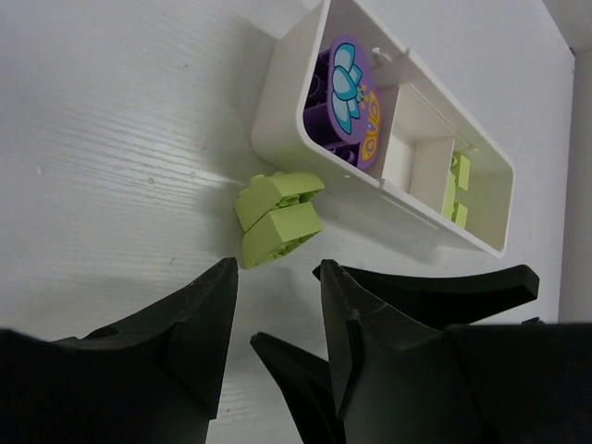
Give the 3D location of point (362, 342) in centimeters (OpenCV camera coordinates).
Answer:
(1.3, 2.3, 7.1)

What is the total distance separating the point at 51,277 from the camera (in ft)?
0.538

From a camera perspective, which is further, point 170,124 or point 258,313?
point 258,313

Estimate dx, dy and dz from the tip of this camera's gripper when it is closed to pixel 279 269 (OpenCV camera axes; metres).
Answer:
(-0.007, 0.013, 0.099)

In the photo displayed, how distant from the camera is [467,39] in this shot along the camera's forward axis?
0.417 meters

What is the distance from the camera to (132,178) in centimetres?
18.6

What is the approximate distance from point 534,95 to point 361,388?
656 mm

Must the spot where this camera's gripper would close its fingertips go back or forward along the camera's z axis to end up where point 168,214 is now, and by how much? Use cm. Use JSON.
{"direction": "forward", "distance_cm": 4.9}

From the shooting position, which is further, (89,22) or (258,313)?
(258,313)

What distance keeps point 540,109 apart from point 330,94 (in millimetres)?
559

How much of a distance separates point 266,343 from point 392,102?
0.189 meters

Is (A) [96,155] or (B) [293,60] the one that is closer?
(A) [96,155]

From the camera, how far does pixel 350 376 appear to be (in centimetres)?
8.3

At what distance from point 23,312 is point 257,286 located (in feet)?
0.405

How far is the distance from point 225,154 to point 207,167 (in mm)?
15

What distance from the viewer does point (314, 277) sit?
26.9cm

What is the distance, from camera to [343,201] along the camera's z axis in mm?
285

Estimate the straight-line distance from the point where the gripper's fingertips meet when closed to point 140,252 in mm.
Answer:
87

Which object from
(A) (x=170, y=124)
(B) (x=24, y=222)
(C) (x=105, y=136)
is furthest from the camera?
(A) (x=170, y=124)

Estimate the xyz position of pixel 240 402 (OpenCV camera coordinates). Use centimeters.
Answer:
(-3.7, 11.2, 23.0)

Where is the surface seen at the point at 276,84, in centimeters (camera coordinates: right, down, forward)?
(-1.3, -8.5, 21.6)

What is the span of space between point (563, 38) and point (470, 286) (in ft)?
2.533

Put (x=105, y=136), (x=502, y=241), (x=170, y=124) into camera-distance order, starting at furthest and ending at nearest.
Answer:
(x=502, y=241) → (x=170, y=124) → (x=105, y=136)

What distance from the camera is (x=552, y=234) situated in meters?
0.638

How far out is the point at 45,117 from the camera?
16.1cm

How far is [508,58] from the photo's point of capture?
1.620ft

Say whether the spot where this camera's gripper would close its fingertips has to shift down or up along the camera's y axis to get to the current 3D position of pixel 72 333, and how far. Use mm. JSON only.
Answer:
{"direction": "down", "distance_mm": 34}
